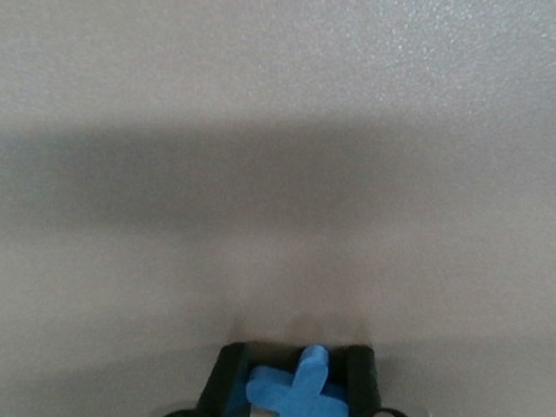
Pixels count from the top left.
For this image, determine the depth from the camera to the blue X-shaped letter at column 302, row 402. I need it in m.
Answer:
0.148 metres
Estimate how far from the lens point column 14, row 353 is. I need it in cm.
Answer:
16.5 centimetres
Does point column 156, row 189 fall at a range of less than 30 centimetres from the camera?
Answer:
yes
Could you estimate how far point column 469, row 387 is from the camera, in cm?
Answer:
15.3 centimetres
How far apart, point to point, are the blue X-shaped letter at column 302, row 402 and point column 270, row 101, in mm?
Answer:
80 millimetres
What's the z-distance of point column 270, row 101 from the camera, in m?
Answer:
0.144 metres
